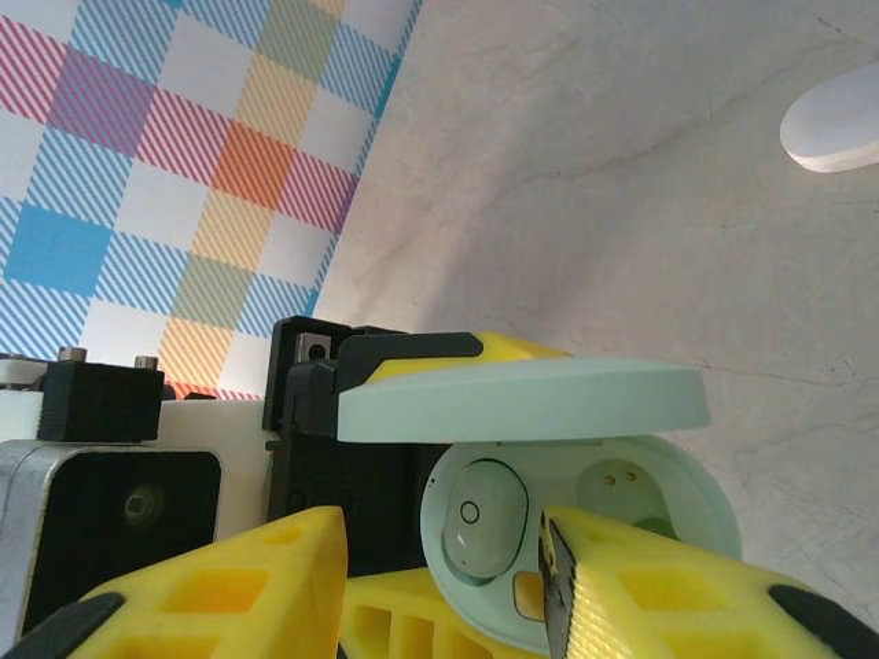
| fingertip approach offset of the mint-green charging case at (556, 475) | 0.008 m |
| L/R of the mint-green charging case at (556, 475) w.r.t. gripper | Right |
